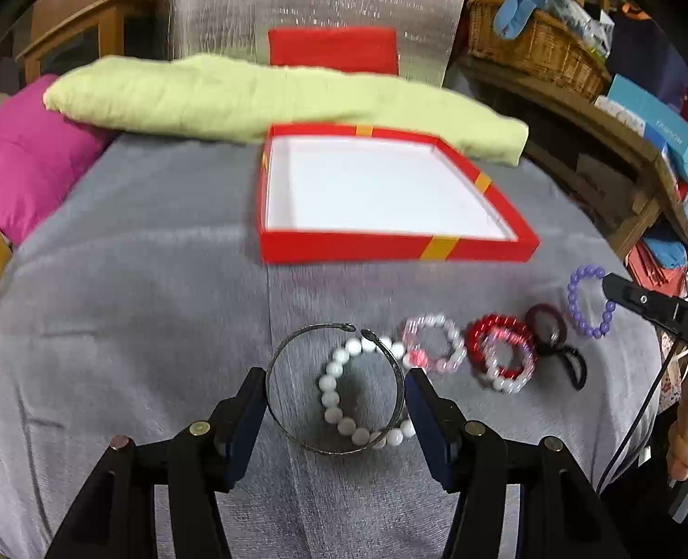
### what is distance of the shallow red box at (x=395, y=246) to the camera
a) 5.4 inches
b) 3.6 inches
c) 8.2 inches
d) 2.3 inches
c

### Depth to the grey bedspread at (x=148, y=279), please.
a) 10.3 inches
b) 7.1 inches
b

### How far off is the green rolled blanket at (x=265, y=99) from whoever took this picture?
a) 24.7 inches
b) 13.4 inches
b

